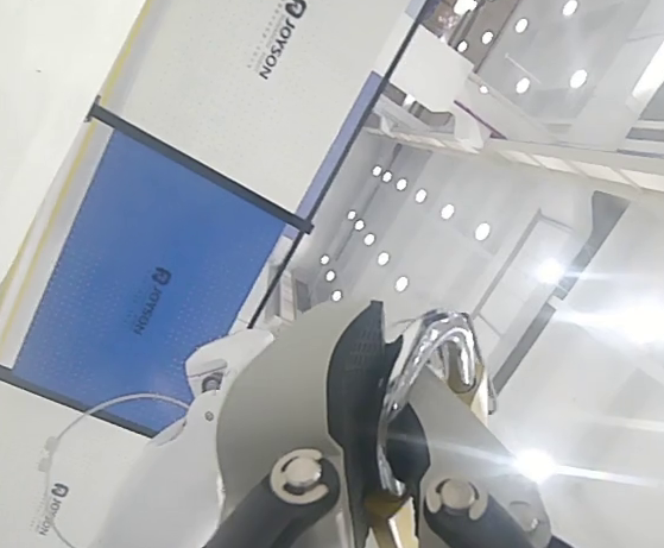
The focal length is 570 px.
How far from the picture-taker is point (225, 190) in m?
3.153

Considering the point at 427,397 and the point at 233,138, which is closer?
the point at 427,397

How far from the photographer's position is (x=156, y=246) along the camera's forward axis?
3.195 meters

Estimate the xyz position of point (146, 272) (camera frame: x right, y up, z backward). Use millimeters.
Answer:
(-996, -1, -3231)

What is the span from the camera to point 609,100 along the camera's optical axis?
5.467m

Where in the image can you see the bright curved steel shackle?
(446,348)

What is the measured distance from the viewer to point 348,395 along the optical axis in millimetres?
110

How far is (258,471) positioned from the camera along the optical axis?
100 mm

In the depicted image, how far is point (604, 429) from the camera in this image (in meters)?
5.164

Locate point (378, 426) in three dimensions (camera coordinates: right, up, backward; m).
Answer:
(0.009, -0.030, -0.112)

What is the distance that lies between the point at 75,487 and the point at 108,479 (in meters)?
0.207

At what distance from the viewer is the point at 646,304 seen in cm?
527.4

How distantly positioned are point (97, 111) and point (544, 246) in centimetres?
478.2

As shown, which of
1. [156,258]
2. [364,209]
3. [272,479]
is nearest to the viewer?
[272,479]

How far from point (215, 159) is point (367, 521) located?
3.113 meters

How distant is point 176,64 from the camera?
295.7 cm

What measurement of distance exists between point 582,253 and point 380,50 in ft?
12.999

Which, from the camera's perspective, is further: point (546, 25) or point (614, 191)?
point (546, 25)
